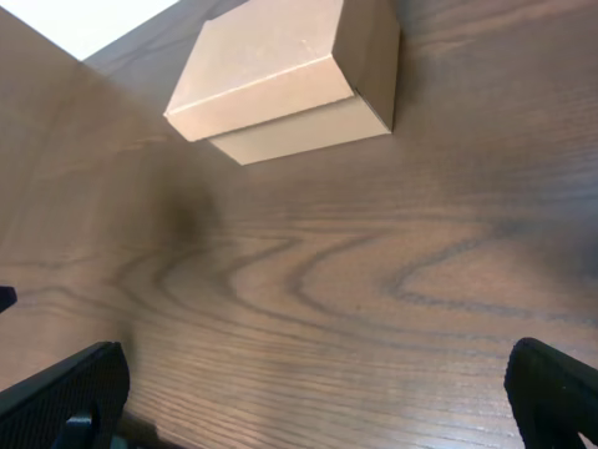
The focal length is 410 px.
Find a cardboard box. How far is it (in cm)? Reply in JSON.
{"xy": [284, 92], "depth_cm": 32.7}
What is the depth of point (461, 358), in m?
0.271
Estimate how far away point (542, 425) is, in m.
0.080
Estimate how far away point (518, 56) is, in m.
0.328
